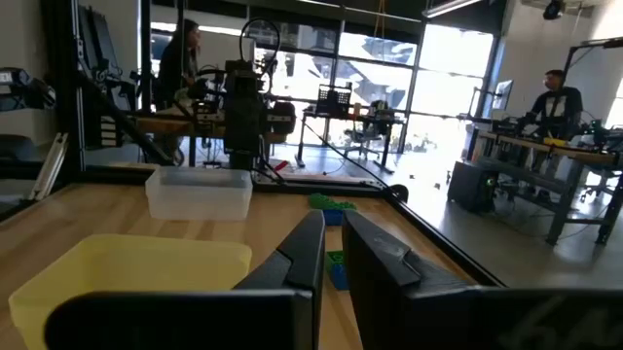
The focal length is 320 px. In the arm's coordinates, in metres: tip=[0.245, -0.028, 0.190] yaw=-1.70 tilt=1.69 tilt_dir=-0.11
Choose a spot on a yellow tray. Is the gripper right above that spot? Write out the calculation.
Yellow tray: at (115, 262)
Where the gripper would land: below the image
Gap right in the image: about -0.214 m
Gap up in the image: about 0.225 m
Image right, in the arm's axes = (cos(yaw), sin(yaw)) = (cos(-1.70), sin(-1.70)) = (-0.129, -0.992)
Image up, in the arm's axes = (-sin(yaw), cos(yaw)) = (0.992, -0.129)
Move = gap right * image right + gap up * image up = -0.214 * (-0.129, -0.992) + 0.225 * (0.992, -0.129) = (0.251, 0.183) m
Goal = tip + move = (0.245, -0.028) + (0.251, 0.183) = (0.496, 0.155) m
Distance to move = sqrt(0.251^2 + 0.183^2) = 0.311 m
Lined up (within 0.02 m)? 0.311 >= 0.02, so no
